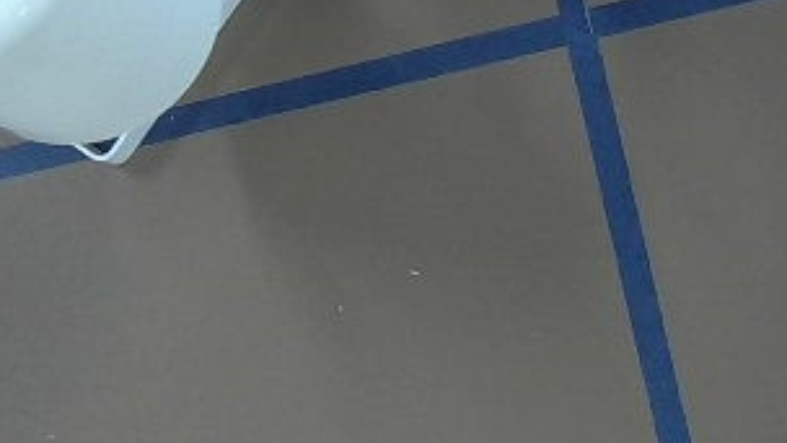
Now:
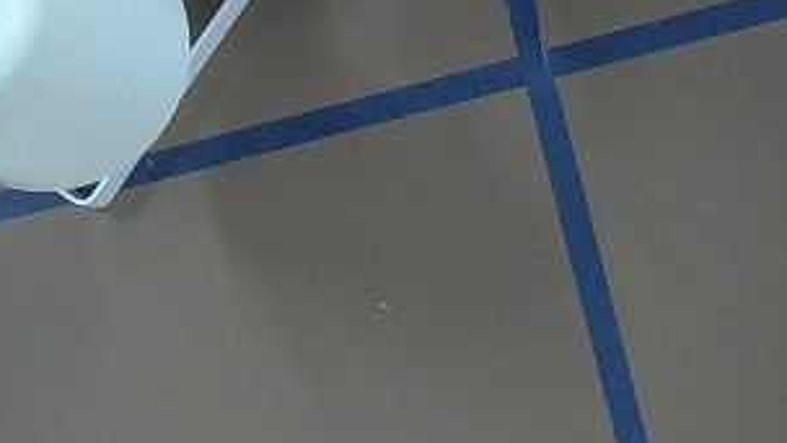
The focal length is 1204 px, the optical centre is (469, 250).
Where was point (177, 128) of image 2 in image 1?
[200, 82]
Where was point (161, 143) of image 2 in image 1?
[184, 98]
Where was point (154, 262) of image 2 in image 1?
[173, 223]
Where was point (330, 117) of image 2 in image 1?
[360, 75]
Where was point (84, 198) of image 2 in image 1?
[101, 153]
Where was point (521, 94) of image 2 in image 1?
[561, 55]
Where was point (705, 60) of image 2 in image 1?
[755, 23]
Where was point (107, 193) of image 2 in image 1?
[125, 149]
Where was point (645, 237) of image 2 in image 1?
[688, 207]
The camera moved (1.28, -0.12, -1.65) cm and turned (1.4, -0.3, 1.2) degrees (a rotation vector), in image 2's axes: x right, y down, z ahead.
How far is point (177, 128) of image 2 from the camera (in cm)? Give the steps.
In image 1: (200, 82)
Lens distortion: small
Corrected for the turn = (200, 82) rotated by (-1.4, 0.3, -1.2) degrees = (204, 118)
Parallax in x = 204 - 177 = 27 px
Pixels from centre = 204 - 469 = -265 px
Depth = (focal length * move right - pixels from centre * move ahead) / parallax = (1204 * 1.28 - (-265) * (-1.65)) / 27 = (1541.12 - 437.25) / 27 = 1103.87 / 27 = 40.9 cm
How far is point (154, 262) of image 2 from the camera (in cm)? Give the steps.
In image 1: (173, 223)
Lens distortion: small
Corrected for the turn = (173, 223) rotated by (-1.4, 0.3, -1.2) degrees = (180, 259)
Parallax in x = 180 - 154 = 26 px
Pixels from centre = 180 - 469 = -289 px
Depth = (focal length * move right - pixels from centre * move ahead) / parallax = (1204 * 1.28 - (-289) * (-1.65)) / 26 = (1541.12 - 476.85) / 26 = 1064.27 / 26 = 40.9 cm
